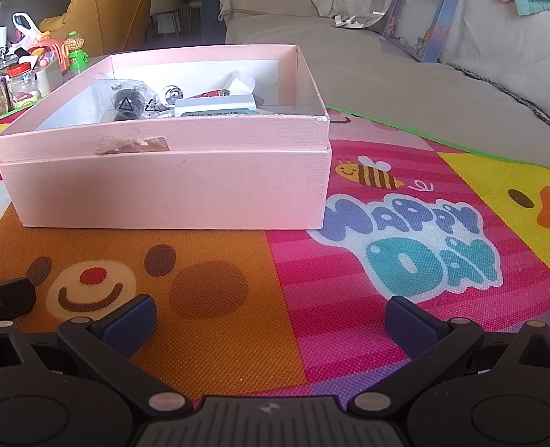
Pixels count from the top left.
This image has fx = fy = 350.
Question: Depth to the spot at [10, 202], please. Reply in plain English.
Answer: It's about 21.7 centimeters away.

Question: Work out how far the pink open box at [172, 187] is from the camera's viewpoint. Reply in plain English.
Answer: The pink open box at [172, 187] sits about 17.7 centimeters away.

Question: the depth at the grey sofa at [476, 56]? Reply in plain English.
Answer: Maybe 81.2 centimeters.

Question: Seen from the camera, which is farther off, the colourful play mat at [406, 257] or the spot at [383, 85]? Reply in plain English.
Answer: The spot at [383, 85] is deeper.

Question: In this picture, how far from the camera is the spot at [34, 298]? Reply in plain English.
Answer: 14.8 centimeters or so.

Question: Tell me the distance from the camera to the spot at [50, 255]. Reply in plain English.
Answer: I'd say 17.7 centimeters.

